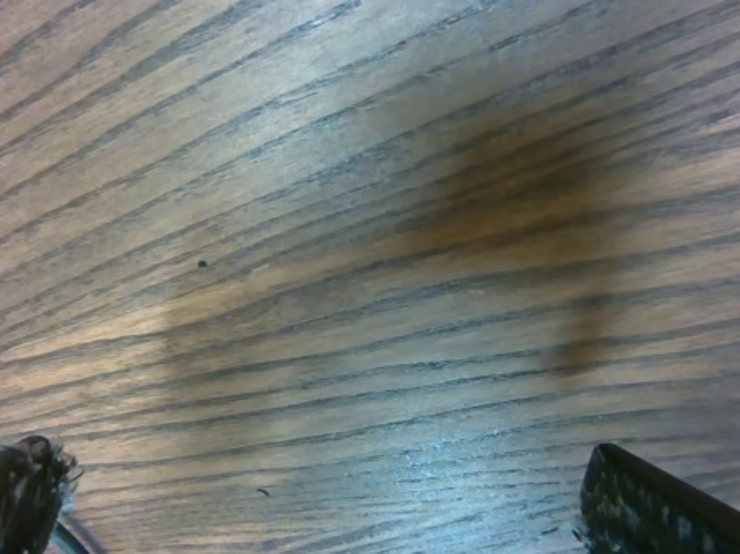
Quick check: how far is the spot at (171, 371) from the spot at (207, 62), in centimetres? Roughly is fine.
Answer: 7 cm.
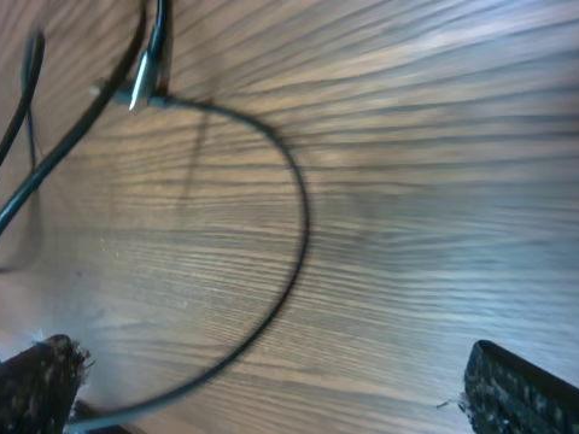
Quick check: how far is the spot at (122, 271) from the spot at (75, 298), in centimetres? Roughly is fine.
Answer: 14 cm.
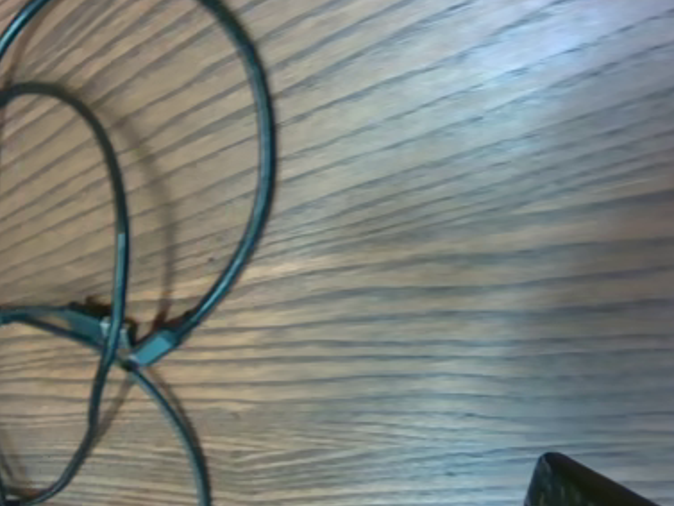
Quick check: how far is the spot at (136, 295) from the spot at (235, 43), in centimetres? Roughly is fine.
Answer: 11 cm.
